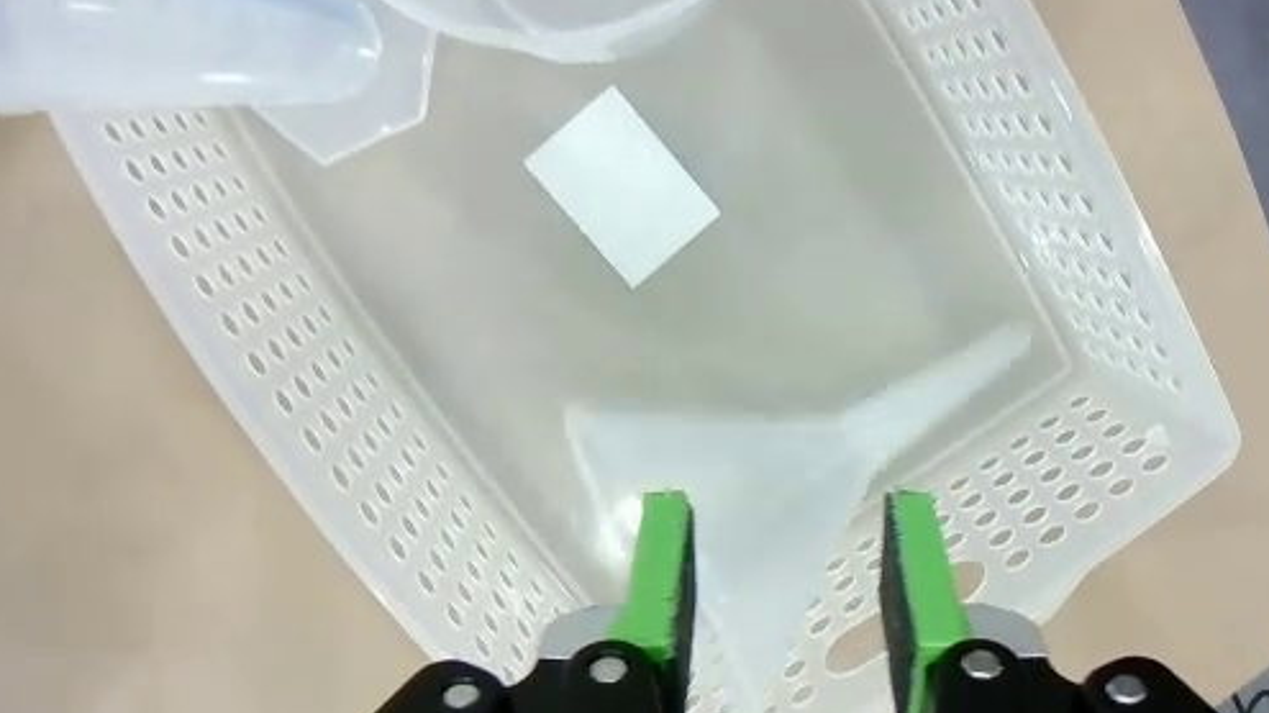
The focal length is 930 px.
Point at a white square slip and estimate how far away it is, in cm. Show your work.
Location: (626, 183)
Opposite edges: (566, 122), (678, 252)
Size in the image = sqrt((678 - 566)^2 + (252 - 122)^2) = 172 px
Physical size: about 5.1 cm
Distance = focal length * physical size / size in the image = 930 * 5.1 / 172 = 27.6 cm
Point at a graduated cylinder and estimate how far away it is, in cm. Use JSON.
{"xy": [124, 21], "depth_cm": 11.2}
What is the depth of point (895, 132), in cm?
27.9
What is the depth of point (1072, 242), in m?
0.25
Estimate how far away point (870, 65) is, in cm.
27.4
